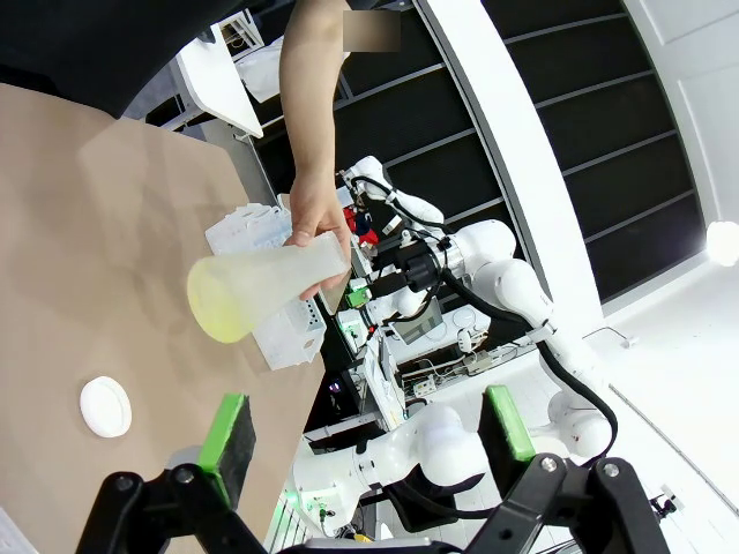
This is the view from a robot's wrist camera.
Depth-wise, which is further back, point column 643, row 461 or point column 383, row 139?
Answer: Point column 383, row 139.
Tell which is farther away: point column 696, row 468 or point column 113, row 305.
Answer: Point column 696, row 468.
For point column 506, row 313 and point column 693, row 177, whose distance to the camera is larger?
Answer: Point column 693, row 177.
